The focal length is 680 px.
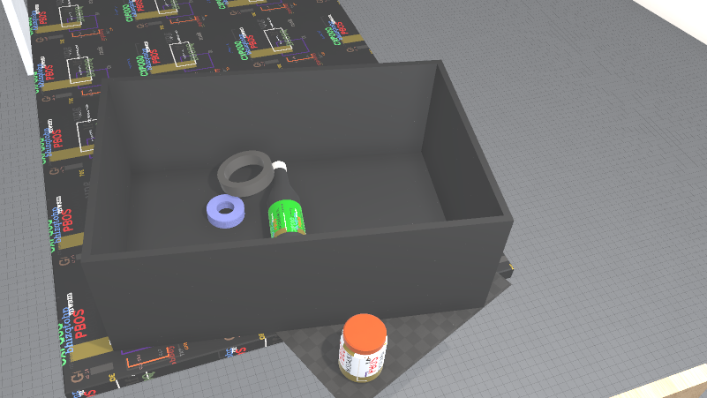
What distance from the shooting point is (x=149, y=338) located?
1.036 metres

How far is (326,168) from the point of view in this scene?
134.8 centimetres

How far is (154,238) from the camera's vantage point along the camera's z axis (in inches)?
47.16

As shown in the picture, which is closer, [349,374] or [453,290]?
[349,374]

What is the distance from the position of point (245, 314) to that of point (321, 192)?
342 mm

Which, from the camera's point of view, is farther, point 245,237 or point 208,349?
point 245,237

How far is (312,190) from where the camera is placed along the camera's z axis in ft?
4.278

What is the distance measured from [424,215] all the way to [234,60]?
624 millimetres

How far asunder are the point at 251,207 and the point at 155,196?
18.2cm

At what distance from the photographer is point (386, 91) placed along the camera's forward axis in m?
1.269

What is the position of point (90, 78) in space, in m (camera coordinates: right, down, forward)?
(-0.583, -0.268, 1.505)

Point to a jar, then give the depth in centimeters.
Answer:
(363, 348), 96.6 centimeters

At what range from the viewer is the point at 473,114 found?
8.387 ft

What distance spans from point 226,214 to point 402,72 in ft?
1.348

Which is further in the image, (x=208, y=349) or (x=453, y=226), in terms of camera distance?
(x=208, y=349)

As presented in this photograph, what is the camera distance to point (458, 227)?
3.190 feet

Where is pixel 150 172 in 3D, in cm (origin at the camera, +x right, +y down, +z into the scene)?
(-39.2, -5.1, 131.0)

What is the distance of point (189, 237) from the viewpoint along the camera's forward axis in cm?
120.4
